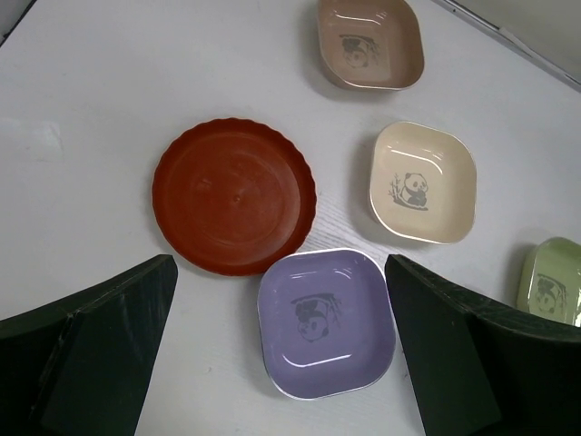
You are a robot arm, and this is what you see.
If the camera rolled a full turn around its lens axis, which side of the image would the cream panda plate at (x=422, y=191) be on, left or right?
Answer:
right
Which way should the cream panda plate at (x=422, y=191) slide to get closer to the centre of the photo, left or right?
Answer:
left
